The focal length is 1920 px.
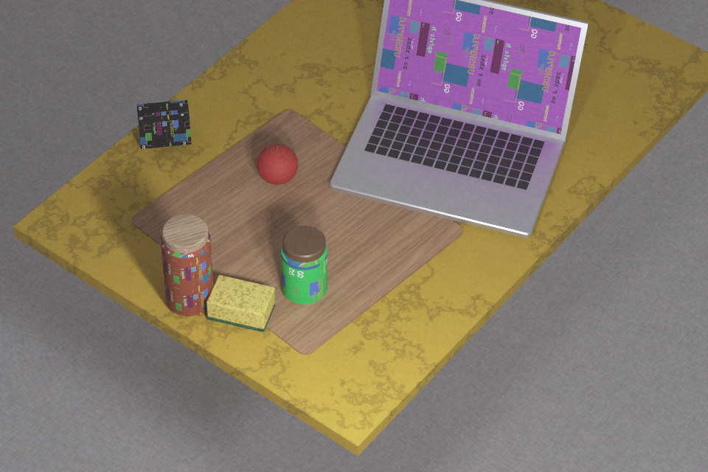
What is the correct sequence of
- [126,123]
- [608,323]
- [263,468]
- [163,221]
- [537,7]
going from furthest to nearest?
[126,123] → [608,323] → [263,468] → [537,7] → [163,221]

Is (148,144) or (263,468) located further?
(263,468)

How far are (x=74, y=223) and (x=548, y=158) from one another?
74.2 cm

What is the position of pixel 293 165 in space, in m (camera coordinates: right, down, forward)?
(-0.092, -0.108, 2.942)

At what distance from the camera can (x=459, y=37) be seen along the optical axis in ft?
9.878

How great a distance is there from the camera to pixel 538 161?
2.996 metres

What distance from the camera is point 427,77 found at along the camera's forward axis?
3053 mm

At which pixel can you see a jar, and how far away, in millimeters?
(186, 264), 2703 millimeters

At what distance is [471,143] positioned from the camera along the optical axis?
302.1 centimetres

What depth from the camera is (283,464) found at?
3580 mm

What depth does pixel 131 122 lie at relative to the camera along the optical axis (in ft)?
13.755

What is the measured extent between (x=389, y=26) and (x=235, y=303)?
56.1cm

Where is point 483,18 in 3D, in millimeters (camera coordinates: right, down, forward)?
(202, -339, 2987)

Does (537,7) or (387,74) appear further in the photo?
(537,7)

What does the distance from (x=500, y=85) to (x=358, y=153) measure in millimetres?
249

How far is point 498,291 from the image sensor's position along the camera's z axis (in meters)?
2.834

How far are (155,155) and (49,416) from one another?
83.1 centimetres

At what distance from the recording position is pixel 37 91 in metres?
4.255
